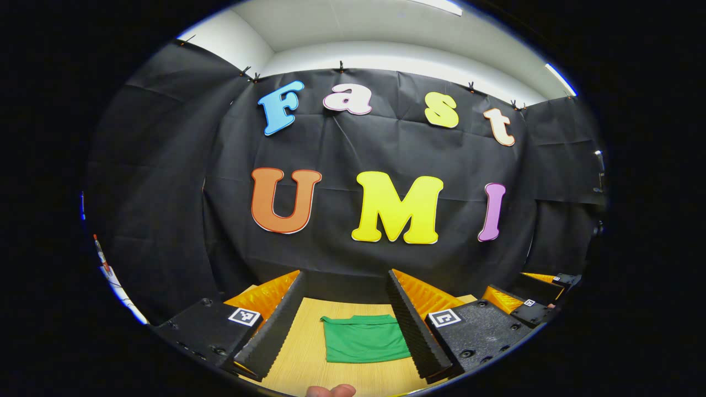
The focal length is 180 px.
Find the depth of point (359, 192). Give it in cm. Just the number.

66.4

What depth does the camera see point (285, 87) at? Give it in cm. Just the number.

70.3

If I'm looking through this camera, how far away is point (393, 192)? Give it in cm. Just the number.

64.9

